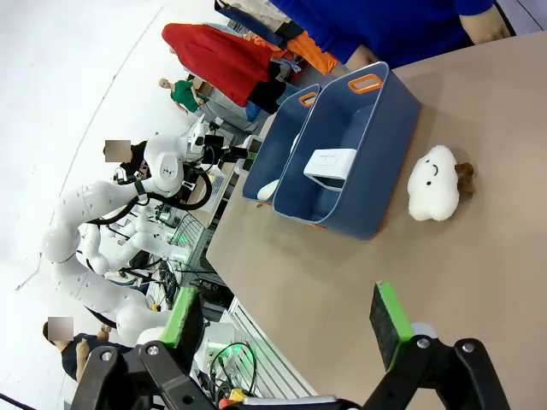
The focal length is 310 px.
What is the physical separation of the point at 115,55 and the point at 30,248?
275.2 centimetres

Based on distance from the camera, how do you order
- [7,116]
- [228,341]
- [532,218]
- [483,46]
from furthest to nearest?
[7,116] → [228,341] → [483,46] → [532,218]

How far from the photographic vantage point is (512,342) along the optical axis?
0.221 meters

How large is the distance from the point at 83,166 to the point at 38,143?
68.9 centimetres

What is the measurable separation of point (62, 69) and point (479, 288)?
4.553 metres

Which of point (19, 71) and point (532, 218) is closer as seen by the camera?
point (532, 218)

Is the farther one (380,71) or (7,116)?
(7,116)

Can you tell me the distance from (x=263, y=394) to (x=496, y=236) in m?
0.665

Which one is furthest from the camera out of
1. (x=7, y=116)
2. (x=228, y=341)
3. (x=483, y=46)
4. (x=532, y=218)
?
(x=7, y=116)

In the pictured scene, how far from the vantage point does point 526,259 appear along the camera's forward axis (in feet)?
0.785

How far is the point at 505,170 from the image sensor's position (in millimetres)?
290

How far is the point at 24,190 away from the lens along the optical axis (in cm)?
292.2

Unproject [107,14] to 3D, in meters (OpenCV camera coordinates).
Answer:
(-2.324, -2.878, 3.407)

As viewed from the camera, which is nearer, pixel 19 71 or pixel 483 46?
pixel 483 46

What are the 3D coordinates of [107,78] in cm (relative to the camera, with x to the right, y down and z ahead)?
(-213.7, -180.9, 348.0)

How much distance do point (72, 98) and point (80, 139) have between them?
587mm

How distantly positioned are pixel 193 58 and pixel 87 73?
215.8 cm

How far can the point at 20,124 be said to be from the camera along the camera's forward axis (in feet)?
9.442

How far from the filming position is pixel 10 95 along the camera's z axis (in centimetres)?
277.8

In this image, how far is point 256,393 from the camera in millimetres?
734

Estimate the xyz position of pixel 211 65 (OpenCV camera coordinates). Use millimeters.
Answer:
(-452, -1182, 2252)

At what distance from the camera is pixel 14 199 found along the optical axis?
2.857m

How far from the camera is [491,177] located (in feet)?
1.011
